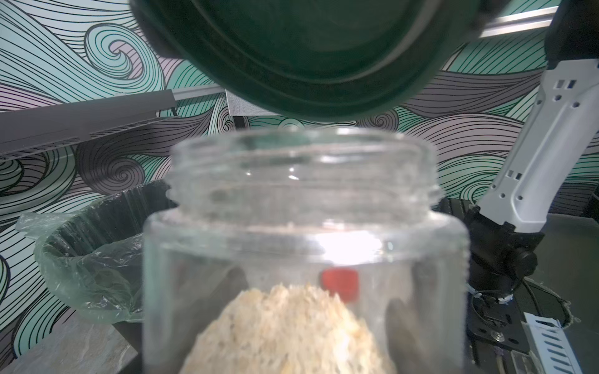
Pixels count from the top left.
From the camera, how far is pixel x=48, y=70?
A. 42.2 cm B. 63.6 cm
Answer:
A. 42.2 cm
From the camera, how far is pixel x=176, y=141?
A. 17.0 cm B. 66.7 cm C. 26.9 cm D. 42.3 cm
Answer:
B. 66.7 cm
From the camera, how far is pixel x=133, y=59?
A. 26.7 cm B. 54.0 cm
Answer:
B. 54.0 cm
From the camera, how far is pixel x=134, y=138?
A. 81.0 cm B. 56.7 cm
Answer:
B. 56.7 cm
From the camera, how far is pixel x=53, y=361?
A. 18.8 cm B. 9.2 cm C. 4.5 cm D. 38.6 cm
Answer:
D. 38.6 cm
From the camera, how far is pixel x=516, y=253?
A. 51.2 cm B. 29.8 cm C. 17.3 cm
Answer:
B. 29.8 cm
